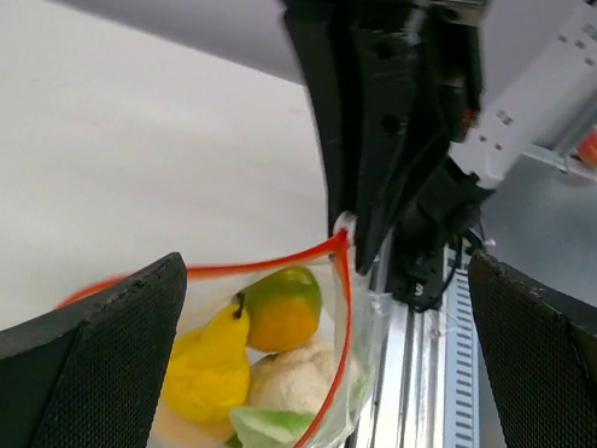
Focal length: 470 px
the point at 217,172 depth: 0.61 metres.
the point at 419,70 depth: 0.18 metres.
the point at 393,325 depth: 0.53 metres.
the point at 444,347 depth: 0.52 metres.
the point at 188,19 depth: 0.77 metres.
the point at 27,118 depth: 0.59 metres.
